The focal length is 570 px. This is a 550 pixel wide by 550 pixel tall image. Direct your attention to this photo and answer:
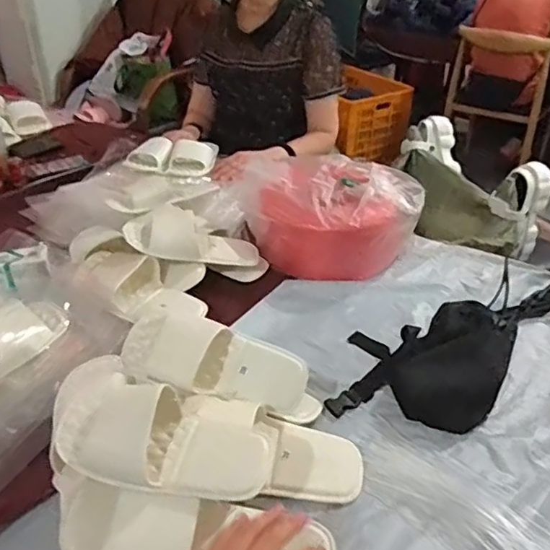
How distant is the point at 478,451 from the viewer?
27.97 inches

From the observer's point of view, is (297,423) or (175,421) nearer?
(175,421)

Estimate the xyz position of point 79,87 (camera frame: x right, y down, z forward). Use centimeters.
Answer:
(-84.7, -80.9, 246.2)

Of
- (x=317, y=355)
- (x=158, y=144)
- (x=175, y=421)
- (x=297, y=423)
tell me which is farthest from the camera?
(x=158, y=144)

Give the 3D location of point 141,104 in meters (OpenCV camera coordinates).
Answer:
(-0.521, -0.668, 2.228)

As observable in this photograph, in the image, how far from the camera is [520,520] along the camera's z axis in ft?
2.08

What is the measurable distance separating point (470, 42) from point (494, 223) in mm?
1610

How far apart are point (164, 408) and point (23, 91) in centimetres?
238.0

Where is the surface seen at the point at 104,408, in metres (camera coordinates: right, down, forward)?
(-0.186, 0.145, 0.620)

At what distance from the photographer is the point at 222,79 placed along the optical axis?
4.930 ft

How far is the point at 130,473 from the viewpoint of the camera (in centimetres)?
58.5

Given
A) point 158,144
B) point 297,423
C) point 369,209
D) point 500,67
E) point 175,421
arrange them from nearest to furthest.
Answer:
point 175,421 < point 297,423 < point 369,209 < point 158,144 < point 500,67

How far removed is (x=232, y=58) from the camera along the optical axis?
1.47 meters

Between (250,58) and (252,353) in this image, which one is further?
(250,58)

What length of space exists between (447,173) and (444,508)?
1053 mm

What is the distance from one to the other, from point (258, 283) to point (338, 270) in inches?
5.75

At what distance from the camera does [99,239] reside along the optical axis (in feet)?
3.54

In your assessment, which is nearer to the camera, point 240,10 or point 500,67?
point 240,10

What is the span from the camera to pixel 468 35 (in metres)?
2.57

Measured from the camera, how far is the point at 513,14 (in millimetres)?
2351

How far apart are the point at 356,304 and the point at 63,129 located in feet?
3.58

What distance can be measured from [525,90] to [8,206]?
215.6 centimetres

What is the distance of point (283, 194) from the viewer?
39.90 inches
